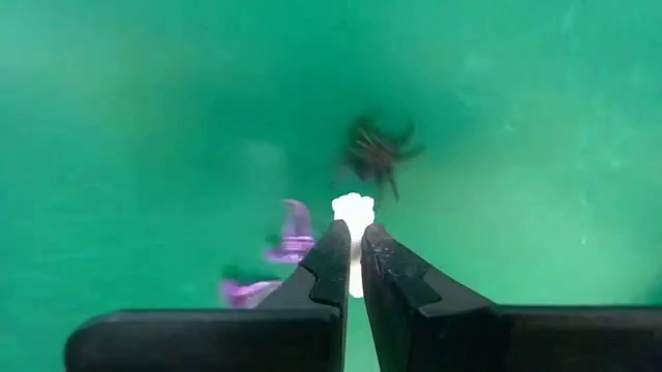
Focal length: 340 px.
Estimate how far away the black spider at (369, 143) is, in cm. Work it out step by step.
Physical size ≈ 2.2 cm
Endpoints: (350, 134), (403, 160)
Size in the image = √((403 − 350)² + (160 − 134)²) = 59 px
Depth = focal length × physical size / size in the image = 340 × 2.2 / 59 = 12.7 cm
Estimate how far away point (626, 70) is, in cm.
11.2
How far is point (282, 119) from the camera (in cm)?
11.6
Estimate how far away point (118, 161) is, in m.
0.12
